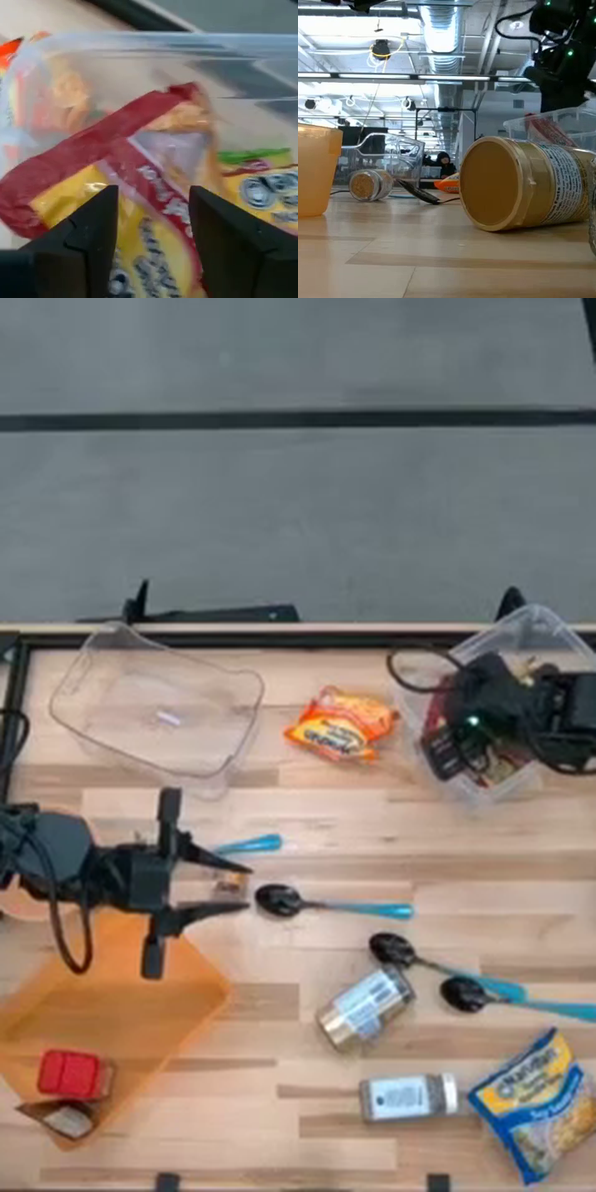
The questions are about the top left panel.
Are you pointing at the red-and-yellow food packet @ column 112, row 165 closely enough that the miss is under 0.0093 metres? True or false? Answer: false
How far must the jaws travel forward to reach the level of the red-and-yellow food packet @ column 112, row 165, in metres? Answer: 0.011 metres
